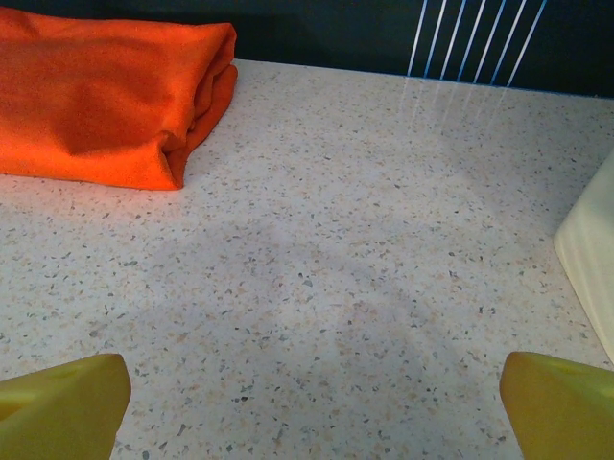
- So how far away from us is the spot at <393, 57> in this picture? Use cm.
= 40.8
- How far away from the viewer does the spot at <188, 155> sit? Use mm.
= 280
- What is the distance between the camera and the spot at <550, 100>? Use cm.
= 37.2
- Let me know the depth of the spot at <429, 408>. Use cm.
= 16.5
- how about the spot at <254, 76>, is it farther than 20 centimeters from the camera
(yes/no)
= yes
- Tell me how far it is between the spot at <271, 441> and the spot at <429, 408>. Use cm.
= 7.0
